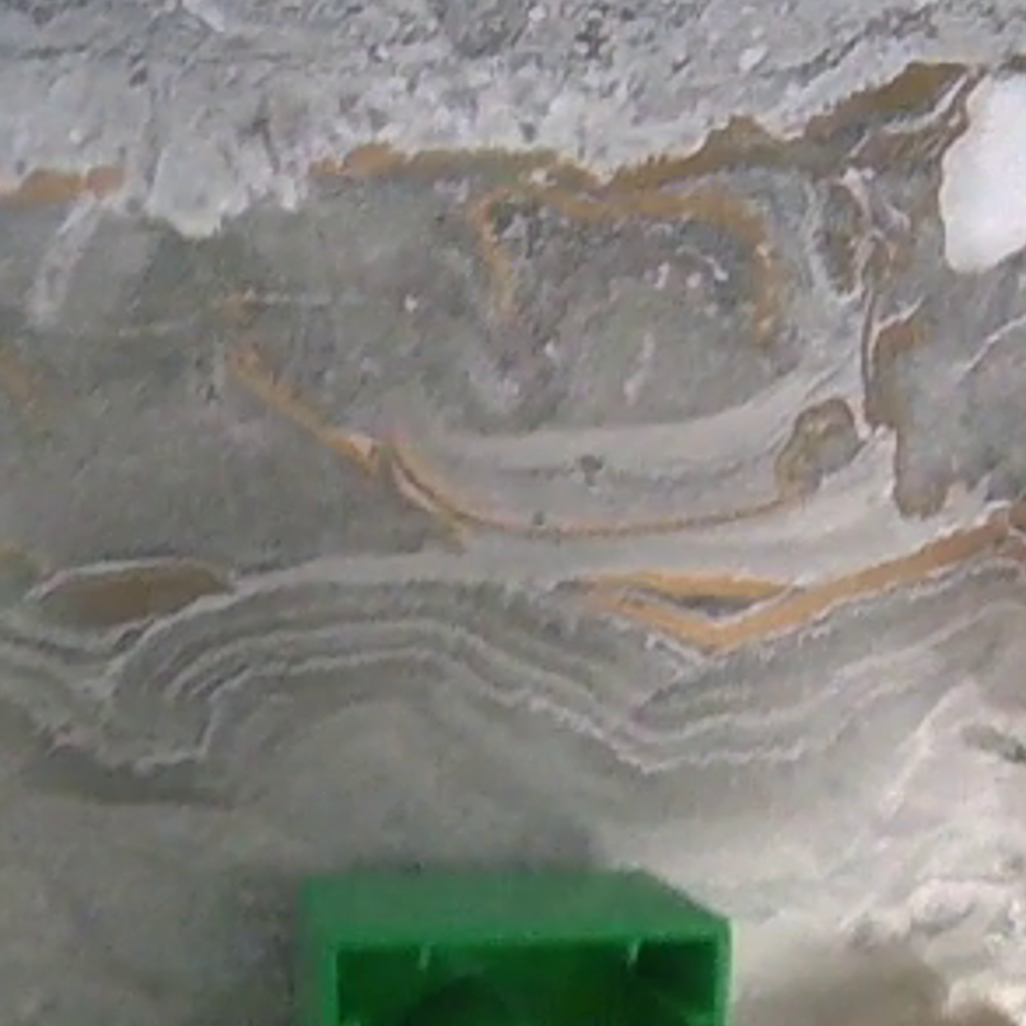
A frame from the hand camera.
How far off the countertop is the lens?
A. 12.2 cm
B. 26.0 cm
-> A
